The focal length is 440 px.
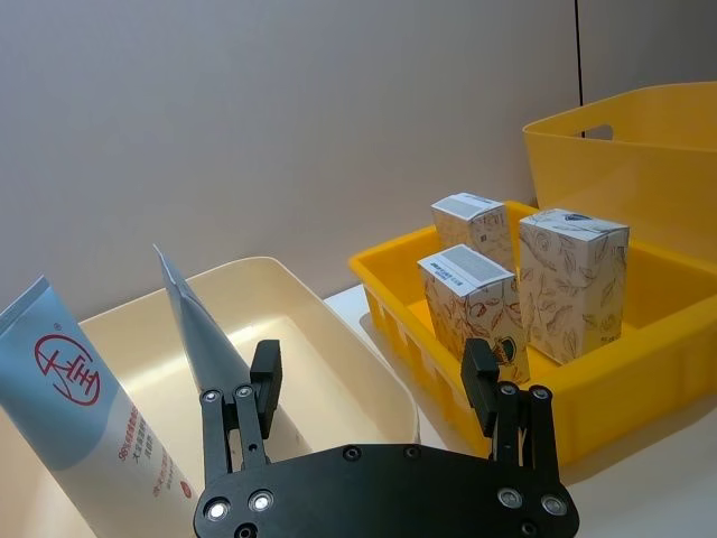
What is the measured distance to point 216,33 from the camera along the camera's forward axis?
0.392 m

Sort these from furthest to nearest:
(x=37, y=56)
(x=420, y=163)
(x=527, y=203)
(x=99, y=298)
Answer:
(x=527, y=203), (x=420, y=163), (x=99, y=298), (x=37, y=56)

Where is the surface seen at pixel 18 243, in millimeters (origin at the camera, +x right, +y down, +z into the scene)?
(-303, -24, 390)

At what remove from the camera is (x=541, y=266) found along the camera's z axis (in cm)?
30.0

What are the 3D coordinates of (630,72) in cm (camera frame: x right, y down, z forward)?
(36.3, -26.4, 58.0)

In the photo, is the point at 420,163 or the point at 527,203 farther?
the point at 527,203

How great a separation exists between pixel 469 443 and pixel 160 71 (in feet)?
1.283

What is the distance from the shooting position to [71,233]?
402 mm

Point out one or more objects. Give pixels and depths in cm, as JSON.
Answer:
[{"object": "cartons", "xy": [477, 303], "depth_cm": 24.8}]

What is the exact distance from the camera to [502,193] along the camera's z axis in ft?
1.856

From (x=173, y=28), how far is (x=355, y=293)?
314 millimetres

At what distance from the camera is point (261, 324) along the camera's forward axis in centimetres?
47.6

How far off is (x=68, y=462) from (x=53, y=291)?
3.34 inches

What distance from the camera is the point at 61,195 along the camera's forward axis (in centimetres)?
38.9

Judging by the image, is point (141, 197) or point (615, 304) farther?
point (141, 197)

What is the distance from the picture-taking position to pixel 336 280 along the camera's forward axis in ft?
1.698

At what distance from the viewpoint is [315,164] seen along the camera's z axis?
0.464 metres

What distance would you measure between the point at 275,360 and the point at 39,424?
100 mm
